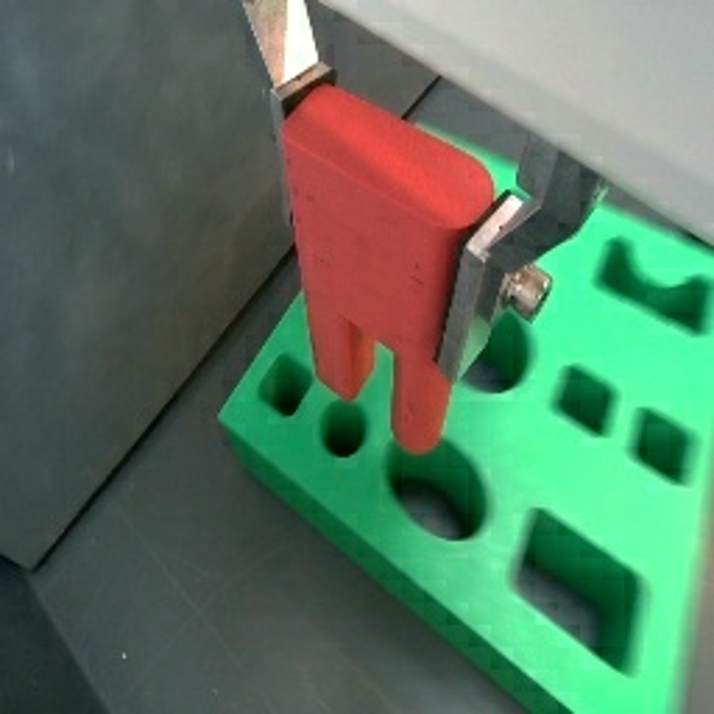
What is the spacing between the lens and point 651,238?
28.2 cm

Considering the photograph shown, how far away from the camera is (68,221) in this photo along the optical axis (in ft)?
0.87

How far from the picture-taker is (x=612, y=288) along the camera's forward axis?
0.30m

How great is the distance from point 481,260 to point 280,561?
20.0cm

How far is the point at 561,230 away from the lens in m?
0.09

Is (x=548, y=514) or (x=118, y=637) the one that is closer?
(x=548, y=514)

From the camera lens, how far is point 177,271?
0.999 feet

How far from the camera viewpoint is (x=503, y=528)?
0.21 metres

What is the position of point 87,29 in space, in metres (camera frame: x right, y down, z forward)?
(-0.164, -0.156, 0.272)

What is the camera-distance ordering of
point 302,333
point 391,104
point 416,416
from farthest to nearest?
point 391,104 > point 302,333 > point 416,416

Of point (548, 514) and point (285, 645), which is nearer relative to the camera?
point (548, 514)

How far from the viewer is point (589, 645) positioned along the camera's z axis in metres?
0.23

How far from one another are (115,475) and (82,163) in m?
0.15

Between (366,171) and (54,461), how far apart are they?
24.8 centimetres

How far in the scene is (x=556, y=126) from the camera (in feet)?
0.22

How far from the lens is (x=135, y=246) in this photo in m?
0.29

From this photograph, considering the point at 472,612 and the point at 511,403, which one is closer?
the point at 472,612

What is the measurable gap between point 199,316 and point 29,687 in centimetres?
18.2

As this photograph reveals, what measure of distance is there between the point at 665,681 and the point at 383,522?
126 mm

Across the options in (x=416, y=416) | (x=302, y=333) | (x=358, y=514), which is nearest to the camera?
(x=416, y=416)

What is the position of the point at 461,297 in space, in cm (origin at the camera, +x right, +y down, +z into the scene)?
(3.0, -1.2, 11.5)

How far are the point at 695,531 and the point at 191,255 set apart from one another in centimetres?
31.8

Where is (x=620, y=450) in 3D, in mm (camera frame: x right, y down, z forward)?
(140, 35, 223)
